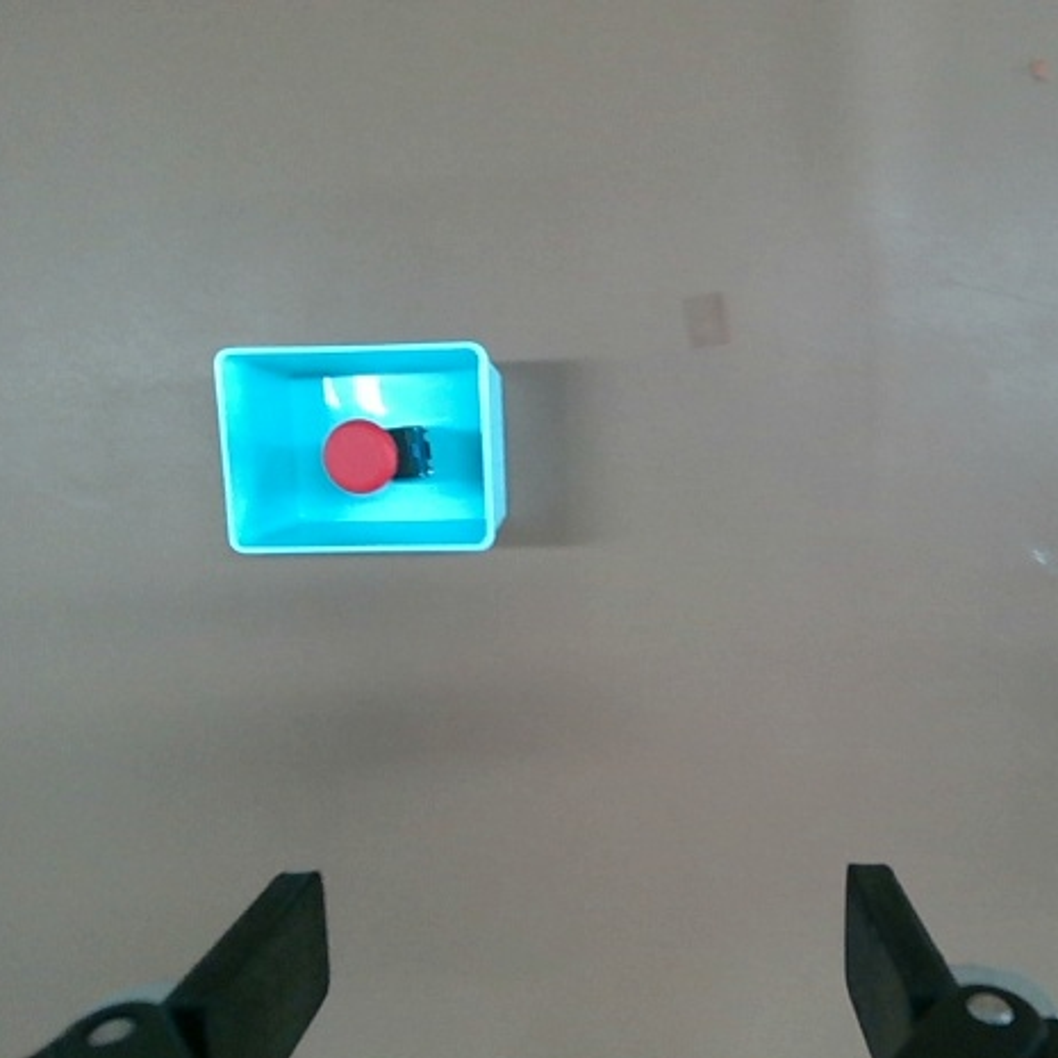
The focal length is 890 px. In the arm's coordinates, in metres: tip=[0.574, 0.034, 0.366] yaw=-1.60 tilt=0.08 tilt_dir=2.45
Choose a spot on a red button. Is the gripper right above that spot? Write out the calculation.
Red button: at (358, 453)
Going straight down, the gripper lands at: (660, 564)
Gap right in the picture ≈ -0.152 m
Gap up in the picture ≈ 0.074 m
Picture right, in the arm's axes = (cos(yaw), sin(yaw)) = (cos(-1.60), sin(-1.60)) = (-0.029, -1.000)
Picture up, in the arm's axes = (-sin(yaw), cos(yaw)) = (1.000, -0.029)
Move = gap right * picture right + gap up * picture up = -0.152 * (-0.029, -1.000) + 0.074 * (1.000, -0.029) = (0.078, 0.150) m
New position = tip + move = (0.574, 0.034) + (0.078, 0.150) = (0.652, 0.184) m
Distance to move = sqrt(0.078^2 + 0.150^2) = 0.169 m
Lined up (within 0.02 m)? 0.169 >= 0.02, so no
